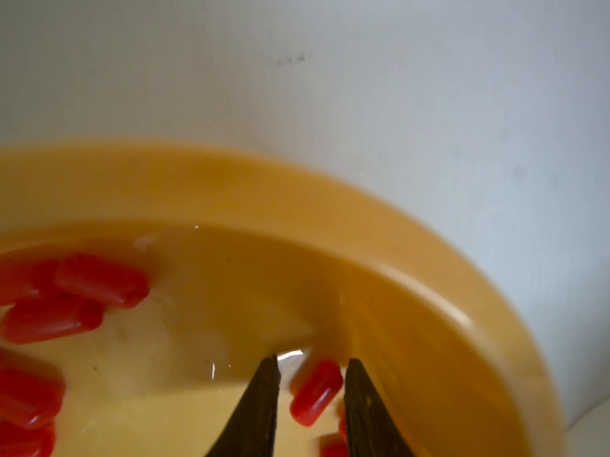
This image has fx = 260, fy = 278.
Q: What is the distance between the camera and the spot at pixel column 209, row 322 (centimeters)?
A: About 9.2 cm
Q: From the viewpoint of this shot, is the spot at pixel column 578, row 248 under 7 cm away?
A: Nope
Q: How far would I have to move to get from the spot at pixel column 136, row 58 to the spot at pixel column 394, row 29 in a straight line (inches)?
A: About 3.0 in
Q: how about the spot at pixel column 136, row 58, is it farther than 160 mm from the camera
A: Nope
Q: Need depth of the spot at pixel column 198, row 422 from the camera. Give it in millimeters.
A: About 102 mm
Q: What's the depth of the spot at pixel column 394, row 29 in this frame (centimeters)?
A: About 7.8 cm
